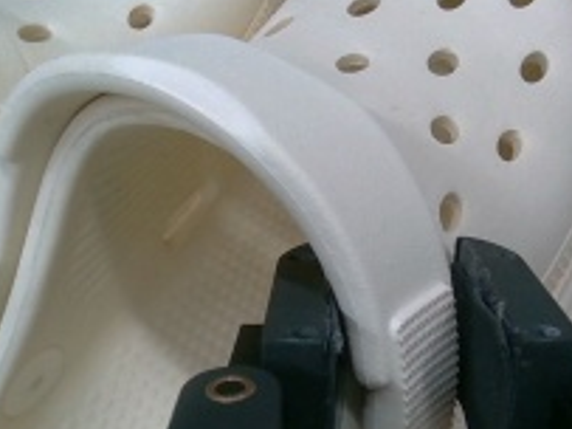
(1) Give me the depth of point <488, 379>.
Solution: 7.7cm or so.
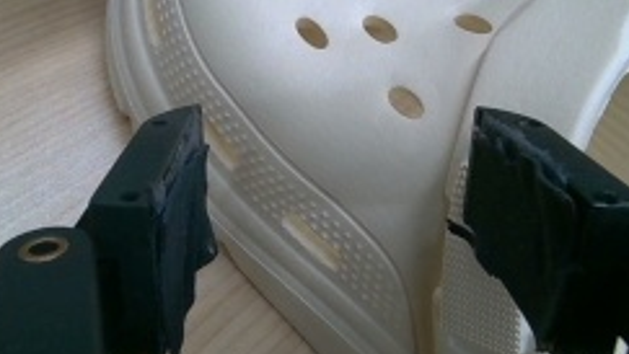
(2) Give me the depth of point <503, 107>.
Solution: 9.9cm or so.
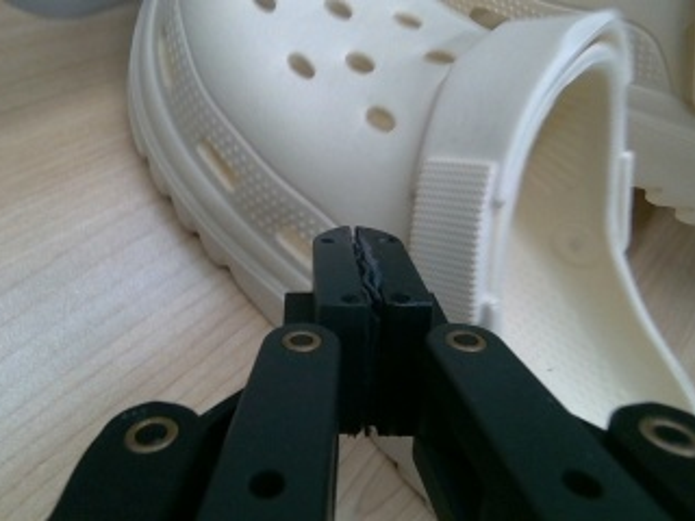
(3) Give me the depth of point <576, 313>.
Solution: 18.0cm or so.
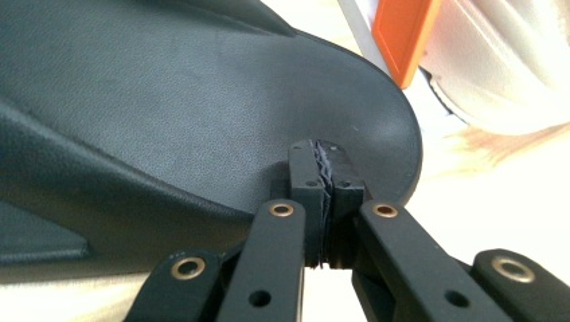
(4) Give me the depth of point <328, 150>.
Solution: 10.1cm or so.
